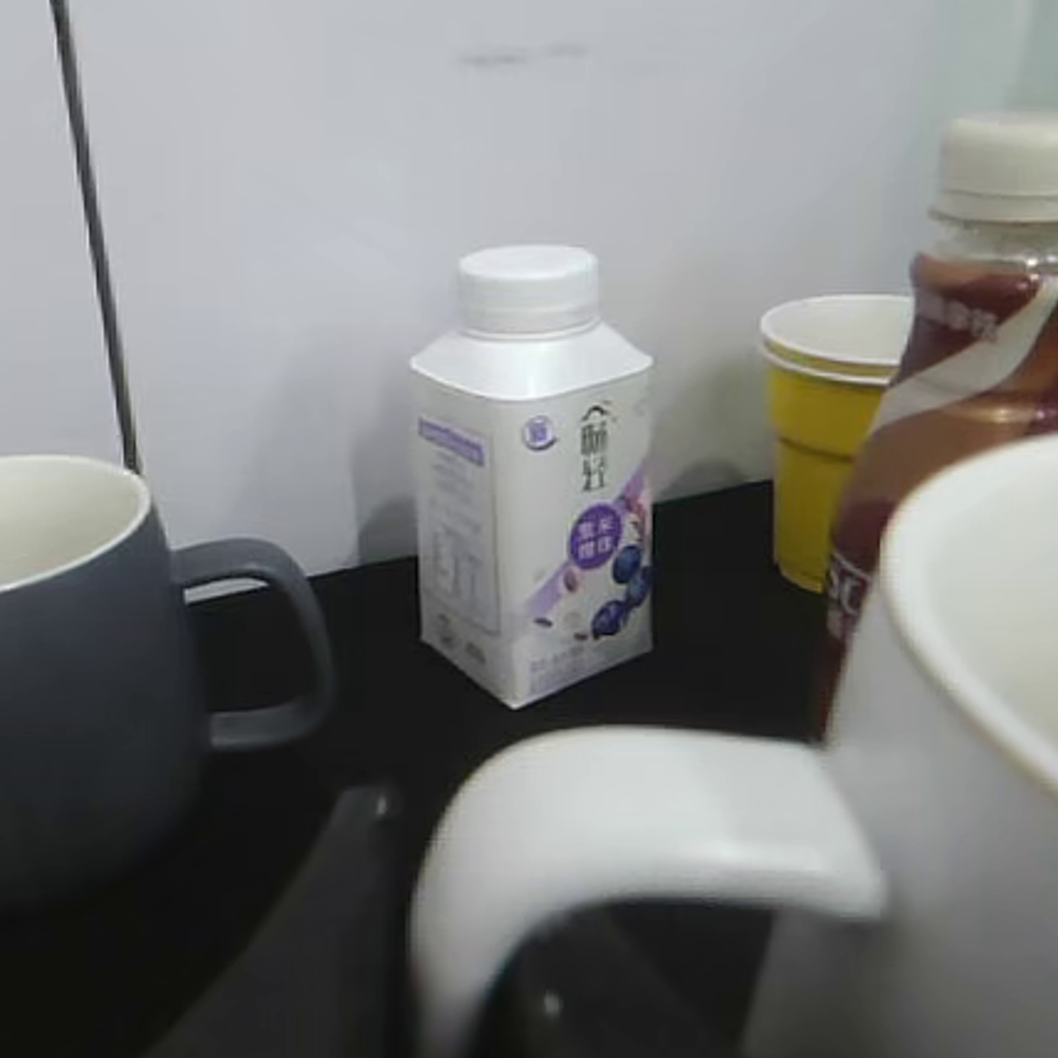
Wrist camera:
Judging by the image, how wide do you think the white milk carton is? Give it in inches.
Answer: 2.6
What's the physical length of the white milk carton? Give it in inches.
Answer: 5.0
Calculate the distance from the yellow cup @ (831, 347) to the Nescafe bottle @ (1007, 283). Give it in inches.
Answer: 5.8
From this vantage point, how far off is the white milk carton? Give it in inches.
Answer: 12.5
